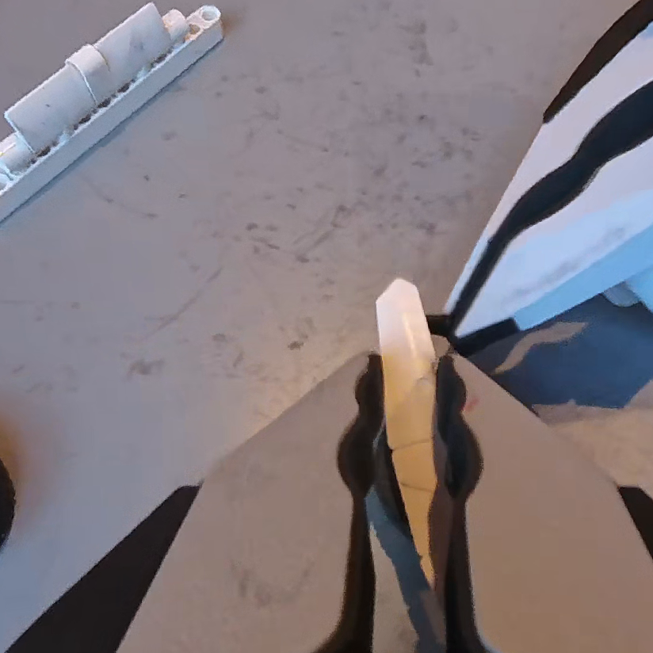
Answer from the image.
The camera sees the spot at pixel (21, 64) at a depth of 234 mm.
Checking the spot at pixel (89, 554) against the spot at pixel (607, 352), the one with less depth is the spot at pixel (89, 554).
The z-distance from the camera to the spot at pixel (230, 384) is 181 mm.
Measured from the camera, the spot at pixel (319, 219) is 207 mm away.
